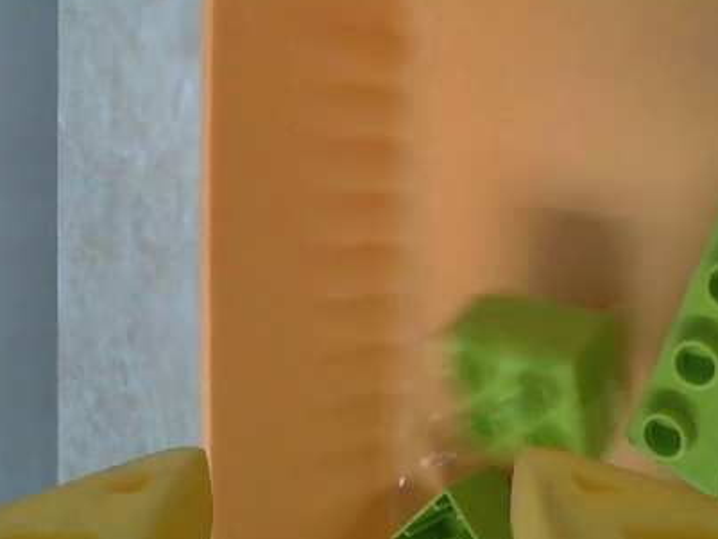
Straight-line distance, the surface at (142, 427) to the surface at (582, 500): 34.3 cm.
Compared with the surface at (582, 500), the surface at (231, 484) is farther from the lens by 11.8 cm.
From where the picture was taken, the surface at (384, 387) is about 21.9 cm away.
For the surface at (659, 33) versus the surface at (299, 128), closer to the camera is the surface at (659, 33).
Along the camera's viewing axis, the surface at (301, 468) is 20.7 cm out.
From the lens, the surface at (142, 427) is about 38.3 cm away.
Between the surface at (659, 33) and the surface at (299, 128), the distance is 9.0 cm.
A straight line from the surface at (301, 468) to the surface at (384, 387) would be 3.4 cm long.
